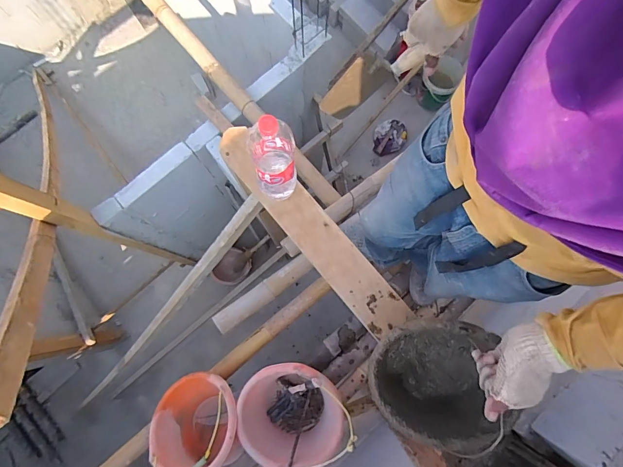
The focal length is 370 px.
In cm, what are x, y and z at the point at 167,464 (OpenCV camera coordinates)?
(-39.0, 62.5, 100.6)

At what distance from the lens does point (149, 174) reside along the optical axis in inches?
56.91

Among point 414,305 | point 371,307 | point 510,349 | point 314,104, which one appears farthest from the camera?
point 314,104

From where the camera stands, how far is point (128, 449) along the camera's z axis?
45.64 inches

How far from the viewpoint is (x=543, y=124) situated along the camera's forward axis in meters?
0.232

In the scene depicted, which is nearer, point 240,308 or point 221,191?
point 240,308

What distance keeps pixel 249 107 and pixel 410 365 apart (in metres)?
1.145

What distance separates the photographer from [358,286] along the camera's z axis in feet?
2.809

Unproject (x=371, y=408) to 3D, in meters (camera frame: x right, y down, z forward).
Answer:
(0.196, 0.577, 1.227)

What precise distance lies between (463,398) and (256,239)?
190.5 cm

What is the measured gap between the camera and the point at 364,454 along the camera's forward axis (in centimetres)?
119.7

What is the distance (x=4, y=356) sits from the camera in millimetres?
677

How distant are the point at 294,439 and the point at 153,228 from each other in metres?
1.119

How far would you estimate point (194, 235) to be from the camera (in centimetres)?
207.7

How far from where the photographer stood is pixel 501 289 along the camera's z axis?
2.061 feet

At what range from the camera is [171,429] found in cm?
110.1

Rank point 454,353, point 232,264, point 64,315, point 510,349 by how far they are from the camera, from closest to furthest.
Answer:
point 510,349, point 454,353, point 64,315, point 232,264

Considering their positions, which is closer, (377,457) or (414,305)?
(377,457)

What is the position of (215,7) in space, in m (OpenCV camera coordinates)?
(-0.579, -1.366, 2.245)

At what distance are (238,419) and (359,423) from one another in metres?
0.549

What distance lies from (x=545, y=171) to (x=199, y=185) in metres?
1.696

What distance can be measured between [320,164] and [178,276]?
4.389 feet

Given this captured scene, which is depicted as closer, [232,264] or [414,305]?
[414,305]
